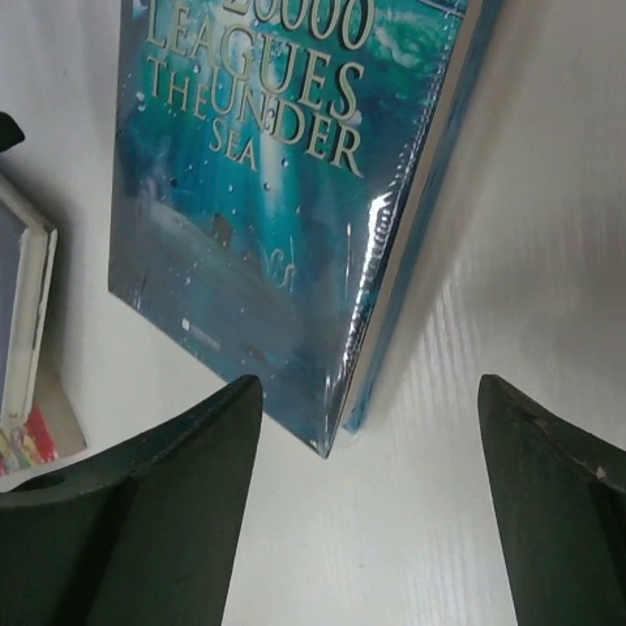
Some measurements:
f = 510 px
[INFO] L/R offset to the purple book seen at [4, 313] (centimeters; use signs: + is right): -23.2
